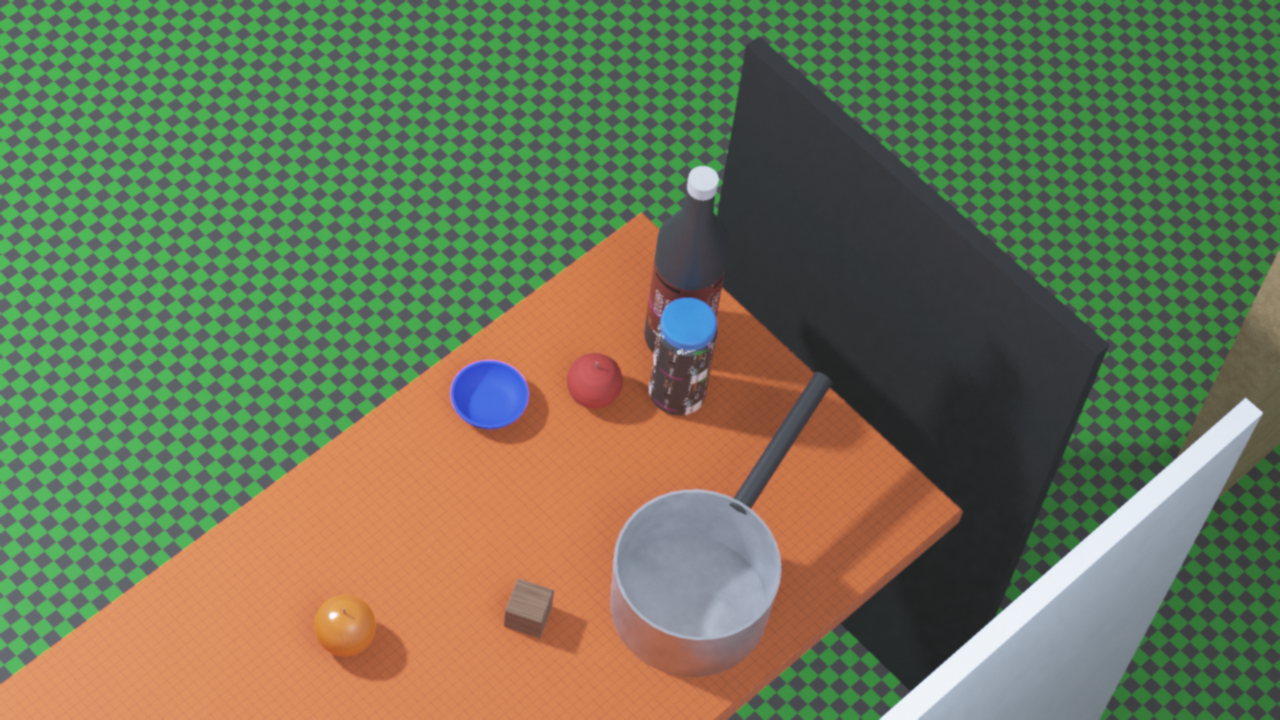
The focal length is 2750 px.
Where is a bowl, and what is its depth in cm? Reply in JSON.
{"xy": [489, 394], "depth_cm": 297.1}
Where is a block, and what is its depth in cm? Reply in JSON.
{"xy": [528, 608], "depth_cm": 280.3}
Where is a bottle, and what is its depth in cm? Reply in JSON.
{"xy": [689, 253], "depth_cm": 284.1}
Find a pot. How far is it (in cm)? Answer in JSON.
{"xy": [703, 566], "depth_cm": 288.2}
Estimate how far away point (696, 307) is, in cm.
287.3
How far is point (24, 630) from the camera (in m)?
3.64
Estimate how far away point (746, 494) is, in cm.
282.5
